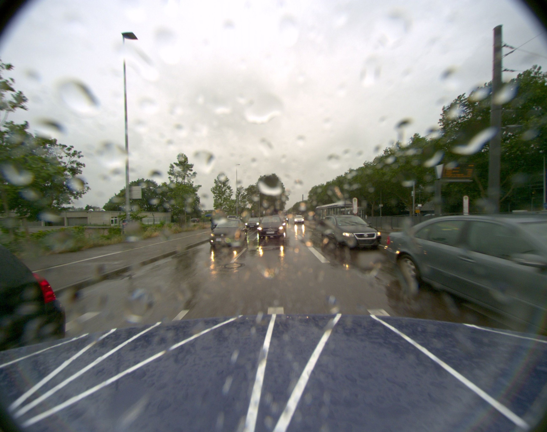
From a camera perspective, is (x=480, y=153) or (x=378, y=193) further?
(x=378, y=193)

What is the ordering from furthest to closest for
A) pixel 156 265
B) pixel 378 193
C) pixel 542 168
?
pixel 378 193 > pixel 542 168 > pixel 156 265

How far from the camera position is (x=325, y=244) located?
10584mm

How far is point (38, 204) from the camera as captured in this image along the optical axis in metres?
25.0

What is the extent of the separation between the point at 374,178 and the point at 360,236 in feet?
146

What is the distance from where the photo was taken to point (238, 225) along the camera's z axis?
39.0 ft

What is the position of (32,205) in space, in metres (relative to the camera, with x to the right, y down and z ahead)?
(-31.80, -1.71, 25.20)

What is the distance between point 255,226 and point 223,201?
1253 cm

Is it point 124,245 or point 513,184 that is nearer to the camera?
point 124,245

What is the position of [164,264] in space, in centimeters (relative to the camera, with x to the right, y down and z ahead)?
(-395, 168, 691)

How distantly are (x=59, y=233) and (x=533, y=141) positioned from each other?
48.8m

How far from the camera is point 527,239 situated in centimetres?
230

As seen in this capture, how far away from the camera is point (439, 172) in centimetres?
1019

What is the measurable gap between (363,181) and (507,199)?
2359 cm

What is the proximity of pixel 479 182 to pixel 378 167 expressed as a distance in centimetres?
2412

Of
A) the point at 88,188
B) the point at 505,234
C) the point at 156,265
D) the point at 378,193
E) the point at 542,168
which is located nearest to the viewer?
the point at 505,234

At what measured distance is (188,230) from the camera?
1872cm

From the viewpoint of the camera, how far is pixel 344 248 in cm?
792

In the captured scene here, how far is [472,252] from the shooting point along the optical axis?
276 centimetres

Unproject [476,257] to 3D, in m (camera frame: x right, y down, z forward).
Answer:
(2.81, 0.54, 2.67)

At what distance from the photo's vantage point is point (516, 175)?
24755 mm

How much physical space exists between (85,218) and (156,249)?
1795 inches
